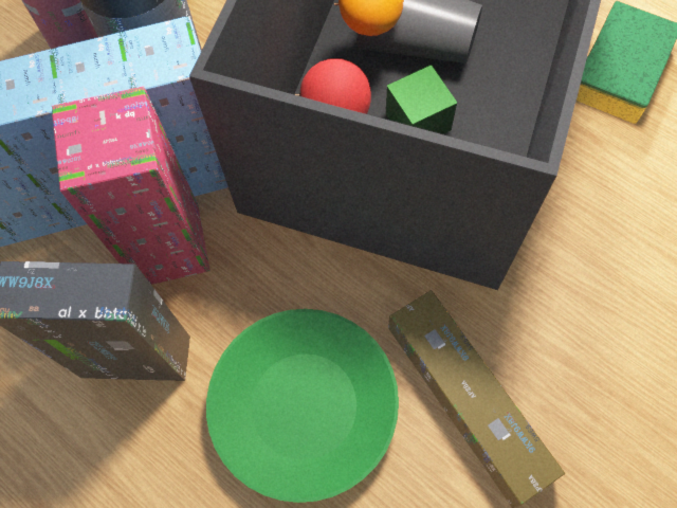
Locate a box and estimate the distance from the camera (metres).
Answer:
(474, 400), 0.601 metres

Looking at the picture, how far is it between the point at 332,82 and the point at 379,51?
0.133m

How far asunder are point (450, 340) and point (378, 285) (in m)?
0.095

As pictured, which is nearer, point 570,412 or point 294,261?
point 570,412

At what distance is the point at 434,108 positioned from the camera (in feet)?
2.277

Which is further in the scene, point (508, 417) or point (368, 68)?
point (368, 68)

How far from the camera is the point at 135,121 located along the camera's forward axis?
52.6cm

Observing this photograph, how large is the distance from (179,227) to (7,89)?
0.165 meters

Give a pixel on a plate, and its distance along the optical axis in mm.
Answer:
(302, 405), 637 mm

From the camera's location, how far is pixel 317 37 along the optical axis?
78.7cm

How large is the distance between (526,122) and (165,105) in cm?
36.5

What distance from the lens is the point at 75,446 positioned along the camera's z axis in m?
0.633

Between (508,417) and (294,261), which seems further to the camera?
(294,261)

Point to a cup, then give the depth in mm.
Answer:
(430,31), 713 mm

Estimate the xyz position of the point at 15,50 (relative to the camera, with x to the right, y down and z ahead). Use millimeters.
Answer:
(-352, -222, 798)

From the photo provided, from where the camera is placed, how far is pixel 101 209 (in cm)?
54.1

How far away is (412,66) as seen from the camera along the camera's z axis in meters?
0.773

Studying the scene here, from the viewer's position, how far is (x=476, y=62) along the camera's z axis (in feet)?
2.533

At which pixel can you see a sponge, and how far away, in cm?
(626, 61), 73.0 cm

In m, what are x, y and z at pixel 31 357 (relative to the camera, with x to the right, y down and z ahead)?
(-0.279, 0.094, 0.665)

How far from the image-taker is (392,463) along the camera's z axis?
2.037 ft
